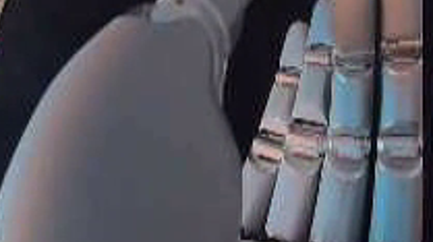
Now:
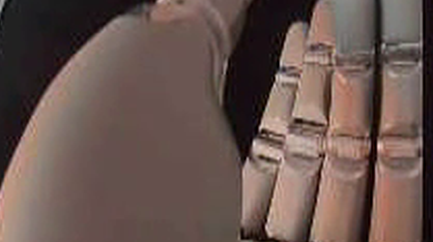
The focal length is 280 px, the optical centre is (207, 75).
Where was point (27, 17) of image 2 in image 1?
[30, 11]
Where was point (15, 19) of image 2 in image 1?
[17, 12]
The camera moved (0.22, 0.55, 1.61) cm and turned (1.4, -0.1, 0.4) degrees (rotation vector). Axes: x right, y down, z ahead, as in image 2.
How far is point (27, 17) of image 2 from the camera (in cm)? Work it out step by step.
In image 1: (30, 11)
Lens distortion: too large to triangulate
Depth by eye ≈ 94.3 cm
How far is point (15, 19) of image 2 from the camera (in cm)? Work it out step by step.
In image 1: (17, 12)
Lens distortion: too large to triangulate
Depth by eye ≈ 97.6 cm
